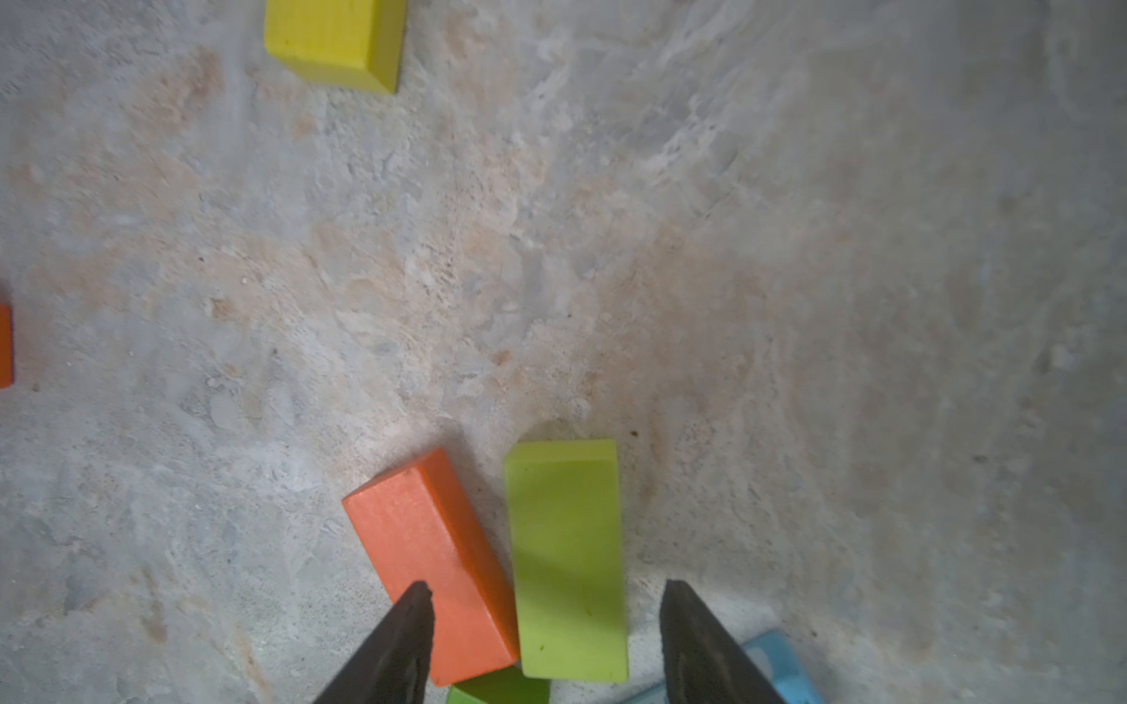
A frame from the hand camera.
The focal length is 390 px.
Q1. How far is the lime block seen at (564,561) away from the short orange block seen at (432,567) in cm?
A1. approx 3.8 centimetres

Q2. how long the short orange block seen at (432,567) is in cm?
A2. It's 6.3 centimetres long.

